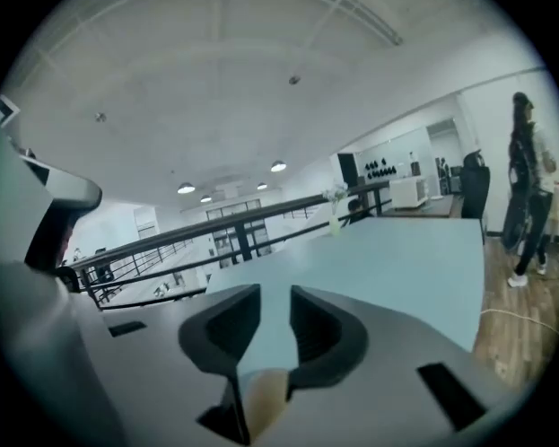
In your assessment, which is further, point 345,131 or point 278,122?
point 278,122

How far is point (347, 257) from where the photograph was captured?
1.666 feet

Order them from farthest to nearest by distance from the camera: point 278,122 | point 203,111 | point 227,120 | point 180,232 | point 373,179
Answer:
point 373,179
point 278,122
point 227,120
point 203,111
point 180,232

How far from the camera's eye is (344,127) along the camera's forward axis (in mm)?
2598

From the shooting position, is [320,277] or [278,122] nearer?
[320,277]

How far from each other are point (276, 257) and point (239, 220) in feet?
1.040

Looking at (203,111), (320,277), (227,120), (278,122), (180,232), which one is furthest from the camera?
(278,122)

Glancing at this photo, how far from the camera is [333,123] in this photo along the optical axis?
280.3 centimetres

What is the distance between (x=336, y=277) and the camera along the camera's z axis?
1.321 feet

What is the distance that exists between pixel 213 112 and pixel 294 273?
3747 millimetres

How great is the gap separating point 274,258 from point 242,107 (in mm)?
3587

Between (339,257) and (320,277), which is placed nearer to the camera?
(320,277)

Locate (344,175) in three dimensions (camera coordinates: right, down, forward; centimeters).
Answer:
(209.1, -154.9, 400.7)

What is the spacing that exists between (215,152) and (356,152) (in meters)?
4.839

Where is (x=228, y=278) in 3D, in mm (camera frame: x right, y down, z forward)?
(-231, 251, 569)

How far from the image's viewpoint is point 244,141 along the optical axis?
389.0 cm

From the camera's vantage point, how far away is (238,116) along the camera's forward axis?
9.210 ft

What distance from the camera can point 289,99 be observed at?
2603 mm

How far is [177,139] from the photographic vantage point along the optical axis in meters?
2.722

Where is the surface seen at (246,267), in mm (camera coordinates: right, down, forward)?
(-171, 226, 673)

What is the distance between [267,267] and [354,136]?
330.9cm

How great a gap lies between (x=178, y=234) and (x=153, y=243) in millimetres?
165

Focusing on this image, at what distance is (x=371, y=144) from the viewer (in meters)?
3.554
